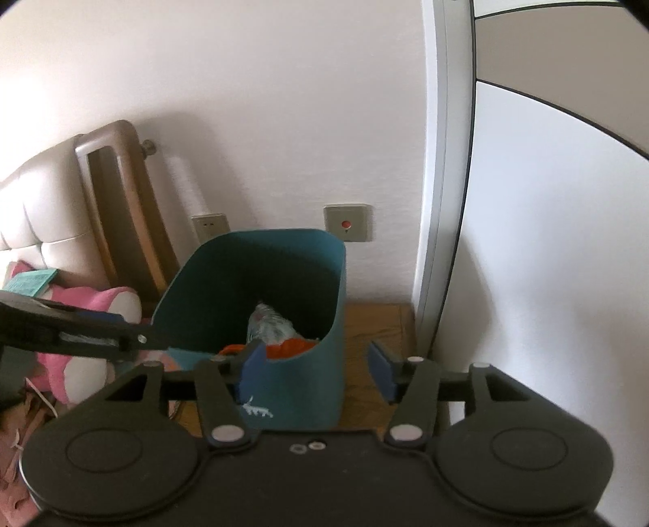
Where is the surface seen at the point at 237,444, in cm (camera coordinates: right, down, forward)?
(-1.5, 3.3, 5.2)

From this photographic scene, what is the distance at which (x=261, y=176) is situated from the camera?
527 millimetres

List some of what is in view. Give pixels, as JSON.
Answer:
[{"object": "bag", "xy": [290, 348]}]

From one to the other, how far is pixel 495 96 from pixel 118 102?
2.100ft

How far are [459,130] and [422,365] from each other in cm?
40.2

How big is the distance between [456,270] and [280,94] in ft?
1.391

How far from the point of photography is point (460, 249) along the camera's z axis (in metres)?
0.472

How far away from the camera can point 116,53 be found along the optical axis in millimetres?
357

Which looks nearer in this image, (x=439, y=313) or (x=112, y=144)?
(x=112, y=144)

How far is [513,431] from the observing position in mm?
49

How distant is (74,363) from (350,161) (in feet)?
1.952

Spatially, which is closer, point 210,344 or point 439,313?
point 210,344

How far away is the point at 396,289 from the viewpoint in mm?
665

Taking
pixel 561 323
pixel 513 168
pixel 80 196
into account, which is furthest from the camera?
pixel 80 196

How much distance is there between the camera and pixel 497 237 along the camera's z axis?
1.064 feet

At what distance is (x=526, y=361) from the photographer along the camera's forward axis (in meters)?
0.244

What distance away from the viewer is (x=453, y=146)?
0.382 meters

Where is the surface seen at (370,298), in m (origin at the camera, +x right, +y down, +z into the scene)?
(0.127, 0.052, 0.693)
